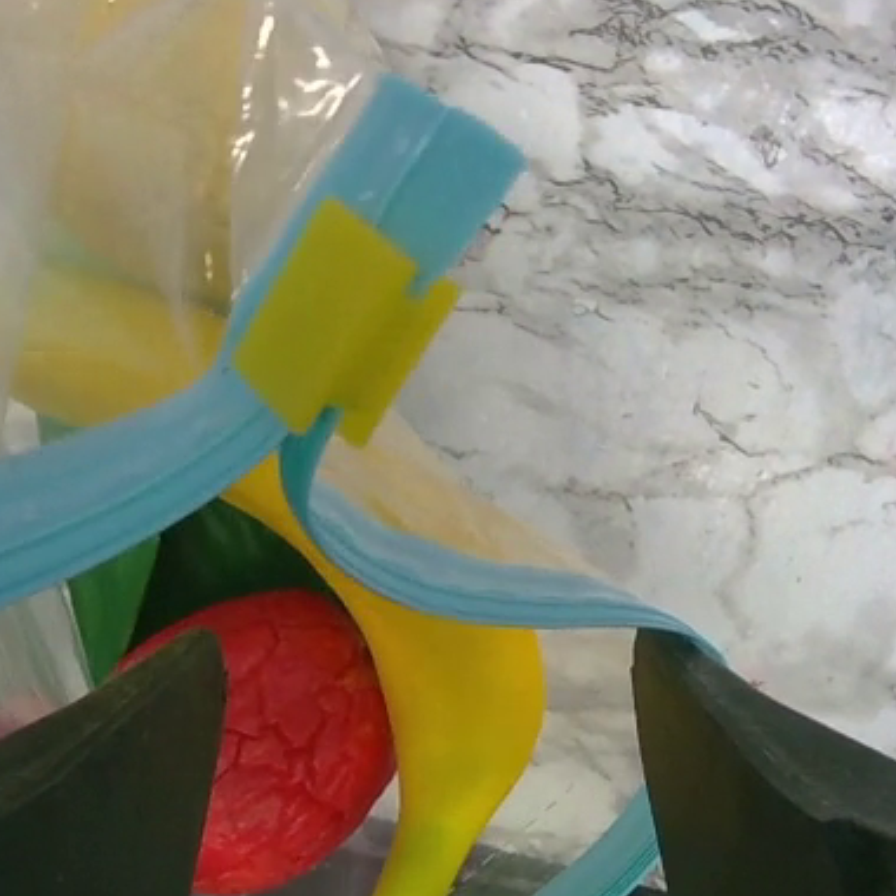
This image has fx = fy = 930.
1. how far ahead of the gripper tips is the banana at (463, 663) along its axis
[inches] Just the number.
0.9
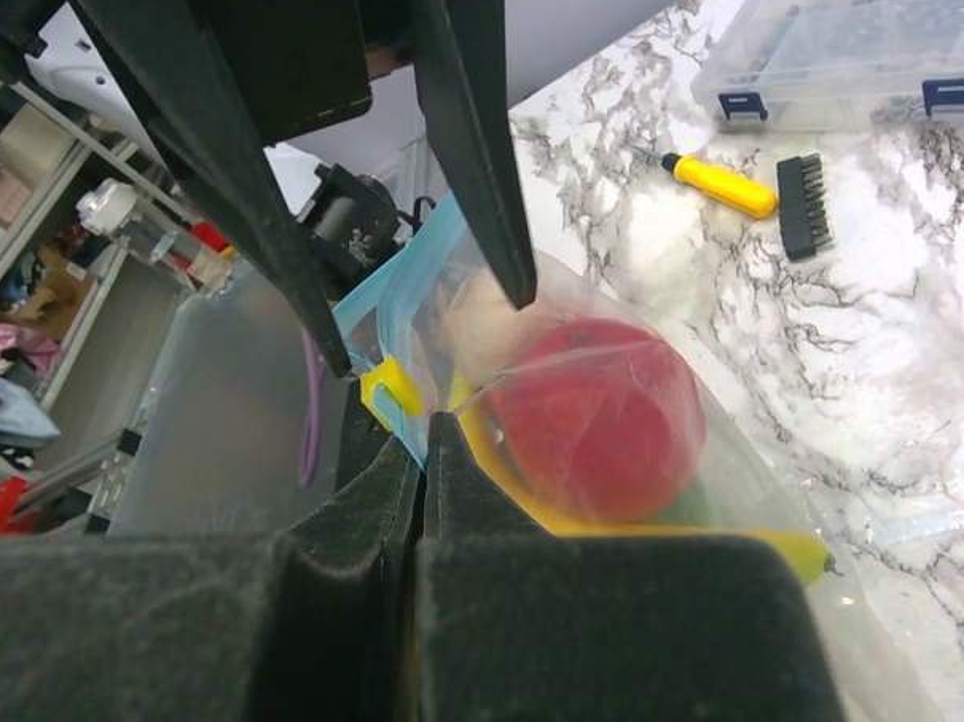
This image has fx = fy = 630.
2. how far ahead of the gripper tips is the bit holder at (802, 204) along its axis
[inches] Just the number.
8.5
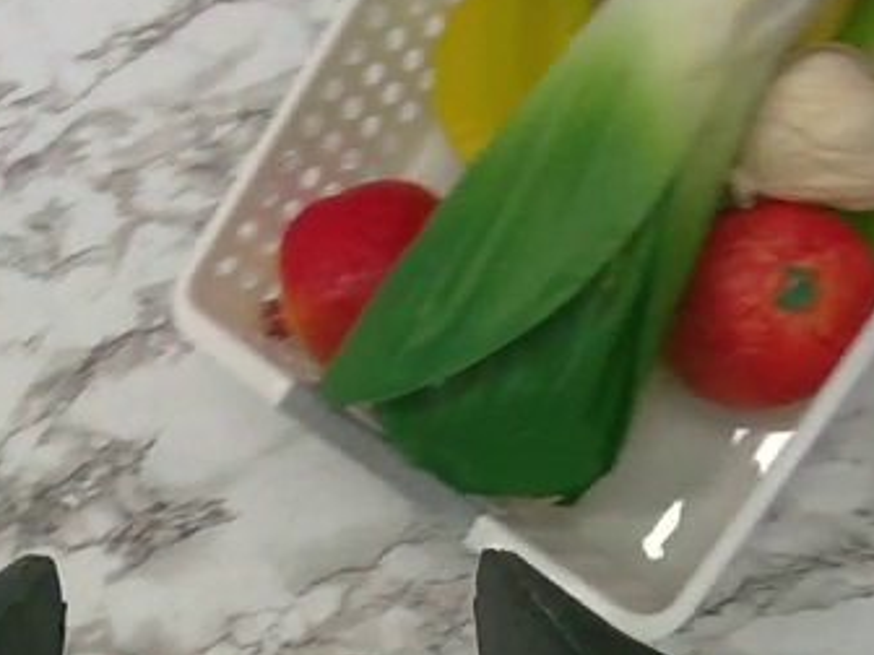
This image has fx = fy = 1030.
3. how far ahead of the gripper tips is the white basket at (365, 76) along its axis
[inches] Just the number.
10.5
